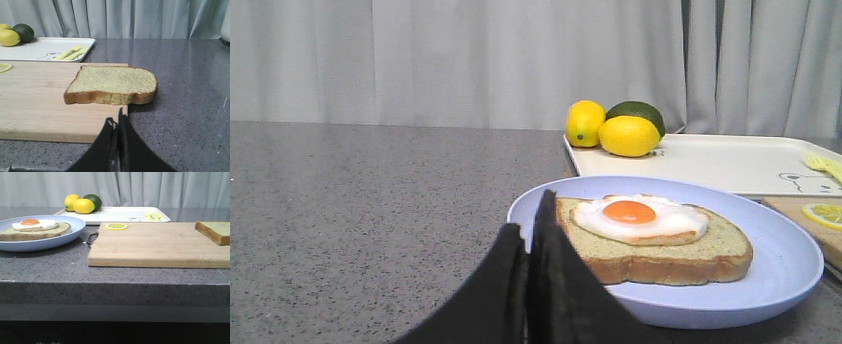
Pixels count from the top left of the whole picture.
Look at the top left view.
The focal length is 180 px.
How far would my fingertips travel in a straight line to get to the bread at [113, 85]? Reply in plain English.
0.165 m, roughly.
